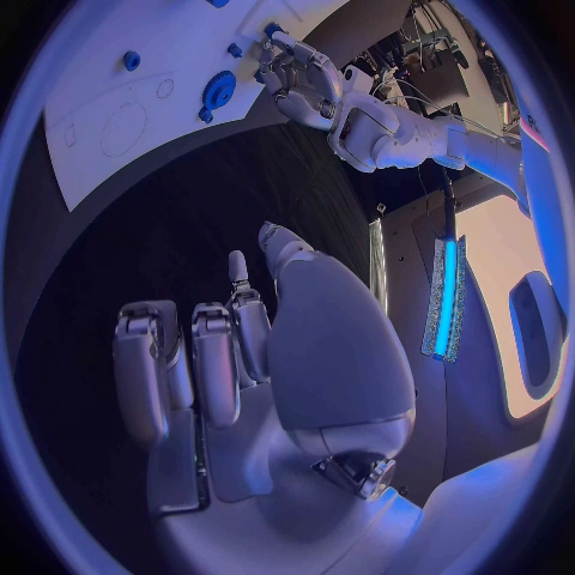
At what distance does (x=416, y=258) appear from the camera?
1550 mm

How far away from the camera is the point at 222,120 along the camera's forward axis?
0.266 metres

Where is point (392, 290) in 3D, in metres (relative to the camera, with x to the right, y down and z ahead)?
(1.278, 0.037, 1.641)

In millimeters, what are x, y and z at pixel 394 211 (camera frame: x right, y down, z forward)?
(1958, -1052, 2327)

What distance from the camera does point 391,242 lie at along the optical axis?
2042 mm

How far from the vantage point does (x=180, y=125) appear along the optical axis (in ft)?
0.597

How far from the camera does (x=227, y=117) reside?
0.892ft

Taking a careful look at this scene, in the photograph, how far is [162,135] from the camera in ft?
0.545

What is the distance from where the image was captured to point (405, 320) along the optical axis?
1333mm

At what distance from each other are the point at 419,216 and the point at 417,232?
0.311m

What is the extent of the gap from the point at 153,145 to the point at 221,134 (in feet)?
0.723

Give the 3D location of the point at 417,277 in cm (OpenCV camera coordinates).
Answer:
(149.4, -8.2, 143.3)

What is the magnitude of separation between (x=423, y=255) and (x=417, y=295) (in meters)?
0.465

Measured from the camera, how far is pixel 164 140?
0.178 metres

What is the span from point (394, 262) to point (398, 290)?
39.1cm

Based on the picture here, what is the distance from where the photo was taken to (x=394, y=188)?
6.880ft

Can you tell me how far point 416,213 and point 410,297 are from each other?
125.6 cm
